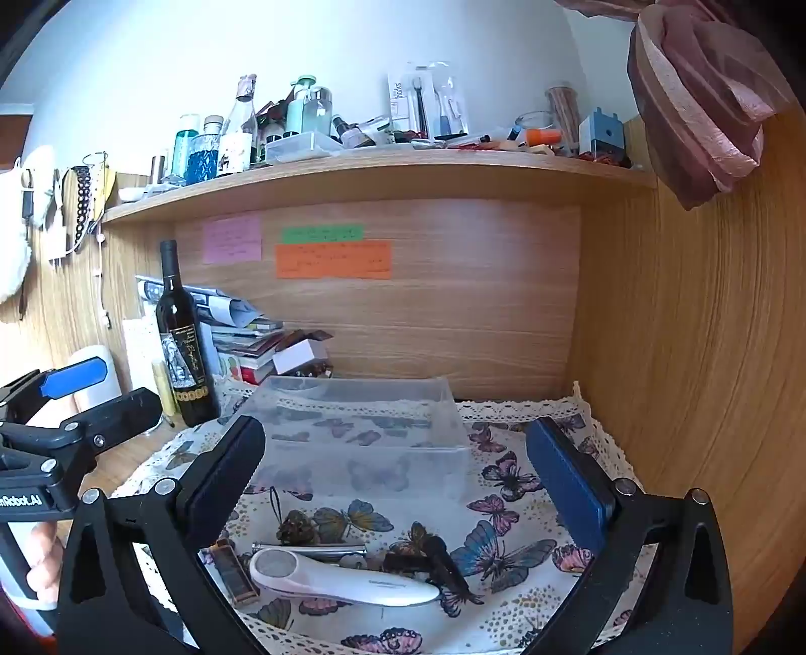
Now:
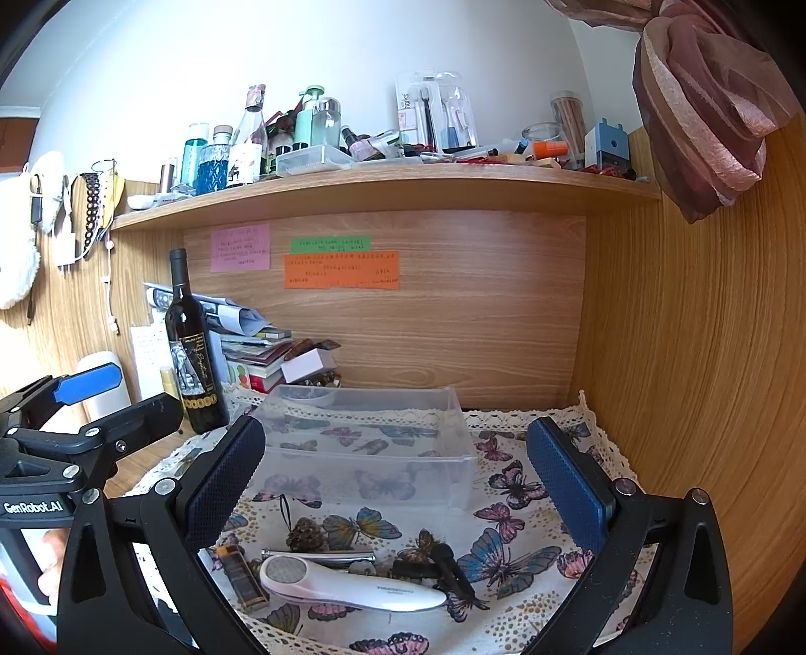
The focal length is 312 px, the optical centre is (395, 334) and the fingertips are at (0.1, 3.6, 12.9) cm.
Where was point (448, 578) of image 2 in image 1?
[441, 571]
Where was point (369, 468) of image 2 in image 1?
[362, 459]
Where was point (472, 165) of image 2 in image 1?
[464, 151]
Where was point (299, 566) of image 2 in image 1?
[290, 559]
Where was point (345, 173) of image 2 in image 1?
[335, 159]
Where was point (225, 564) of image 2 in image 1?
[215, 558]
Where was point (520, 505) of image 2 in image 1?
[514, 497]
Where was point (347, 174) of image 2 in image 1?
[337, 161]
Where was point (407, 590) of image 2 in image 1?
[399, 584]
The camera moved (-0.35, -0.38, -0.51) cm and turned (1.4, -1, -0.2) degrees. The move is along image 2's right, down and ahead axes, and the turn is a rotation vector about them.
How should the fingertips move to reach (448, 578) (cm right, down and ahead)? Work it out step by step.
Same point in image 1: (441, 571)
Lens distortion: too large to triangulate
Estimated depth ≈ 19.8 cm
Right of the camera ≈ 4.5 cm
Down from the camera ≈ 20.2 cm
From the fingertips = (right, down, depth) - fingertips = (4.5, 20.2, 19.8) - (0.1, 3.6, 12.9) = (4.4, 16.6, 6.9) cm
Would closing now pinch that exact spot? no
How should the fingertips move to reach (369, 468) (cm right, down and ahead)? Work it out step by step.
Same point in image 1: (362, 459)
Lens distortion: small
Corrected for the turn = (362, 459) rotated by (-1.4, 1, 0.2) degrees = (367, 468)
Shift in x = 367 - 369 = -2 px, too small to triangulate
Estimated depth ≈ 28.2 cm
Right of the camera ≈ -2.5 cm
Down from the camera ≈ 12.9 cm
From the fingertips = (right, down, depth) - fingertips = (-2.5, 12.9, 28.2) - (0.1, 3.6, 12.9) = (-2.6, 9.3, 15.3) cm
Would closing now pinch that exact spot? no
